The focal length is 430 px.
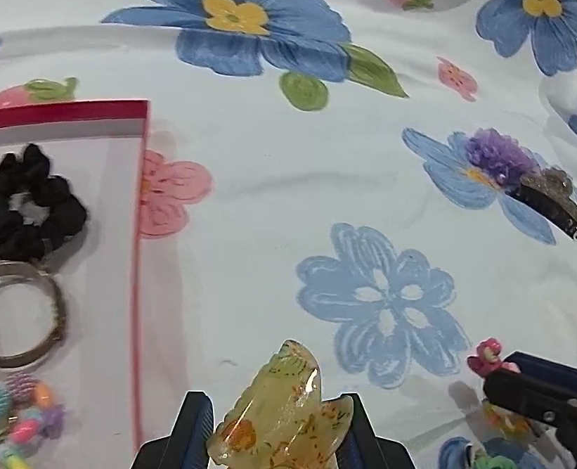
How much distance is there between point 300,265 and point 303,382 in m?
0.137

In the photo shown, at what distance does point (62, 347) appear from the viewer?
0.563ft

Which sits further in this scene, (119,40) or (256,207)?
(119,40)

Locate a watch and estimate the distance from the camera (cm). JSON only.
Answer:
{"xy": [11, 316], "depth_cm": 17.6}

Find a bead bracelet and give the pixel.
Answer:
(8, 442)

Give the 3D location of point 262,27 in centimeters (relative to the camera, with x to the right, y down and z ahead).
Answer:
(-2.7, -23.7, 45.6)

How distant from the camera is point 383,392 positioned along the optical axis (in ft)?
0.665

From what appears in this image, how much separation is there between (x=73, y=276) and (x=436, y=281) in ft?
0.712

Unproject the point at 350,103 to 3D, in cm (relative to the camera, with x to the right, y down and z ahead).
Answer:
(5.9, -12.7, 40.1)

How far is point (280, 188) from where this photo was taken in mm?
283

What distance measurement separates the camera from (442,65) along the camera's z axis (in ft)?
1.773

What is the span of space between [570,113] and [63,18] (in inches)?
27.71

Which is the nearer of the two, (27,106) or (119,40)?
(27,106)

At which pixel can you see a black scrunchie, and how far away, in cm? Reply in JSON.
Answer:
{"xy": [32, 214], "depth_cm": 20.8}

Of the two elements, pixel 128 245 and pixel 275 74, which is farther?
pixel 275 74

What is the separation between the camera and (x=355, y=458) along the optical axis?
0.087 meters

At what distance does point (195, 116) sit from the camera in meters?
0.314

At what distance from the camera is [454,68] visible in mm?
559

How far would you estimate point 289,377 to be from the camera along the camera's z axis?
110 millimetres

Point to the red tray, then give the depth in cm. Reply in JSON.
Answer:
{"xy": [141, 228], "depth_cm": 23.2}

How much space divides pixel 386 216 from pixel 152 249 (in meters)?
0.159
